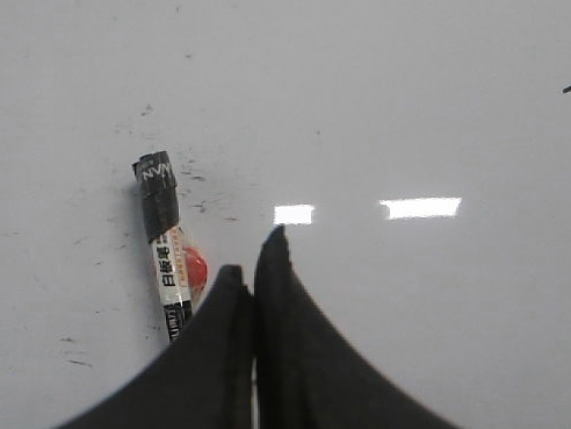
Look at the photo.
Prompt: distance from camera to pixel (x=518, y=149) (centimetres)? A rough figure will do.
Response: Approx. 35 centimetres.

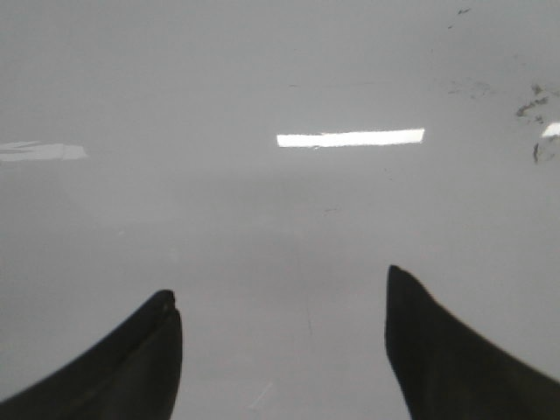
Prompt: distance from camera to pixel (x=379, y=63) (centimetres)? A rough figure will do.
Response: Approx. 33 centimetres.

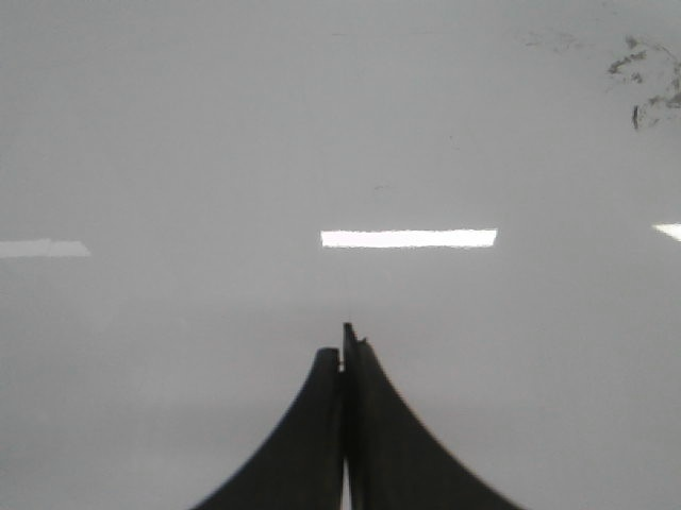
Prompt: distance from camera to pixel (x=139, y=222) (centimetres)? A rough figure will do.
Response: Approx. 33 centimetres.

